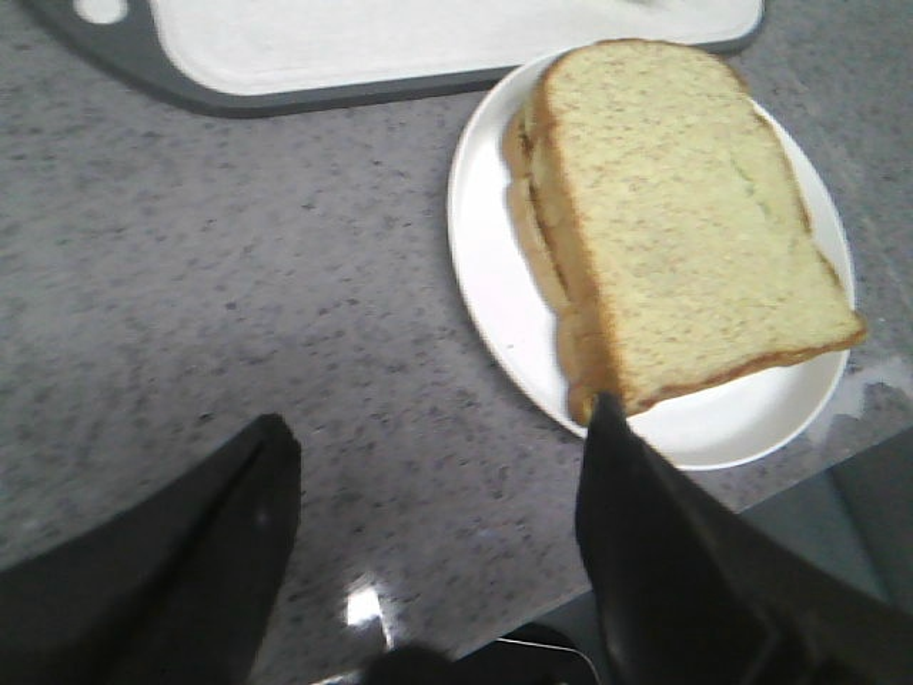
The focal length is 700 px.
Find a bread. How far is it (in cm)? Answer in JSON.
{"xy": [679, 270], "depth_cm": 25.7}
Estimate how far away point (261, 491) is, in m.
0.099
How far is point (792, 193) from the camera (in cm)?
28.4
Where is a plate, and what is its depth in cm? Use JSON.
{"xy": [731, 424], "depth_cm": 27.7}
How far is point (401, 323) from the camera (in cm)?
25.4
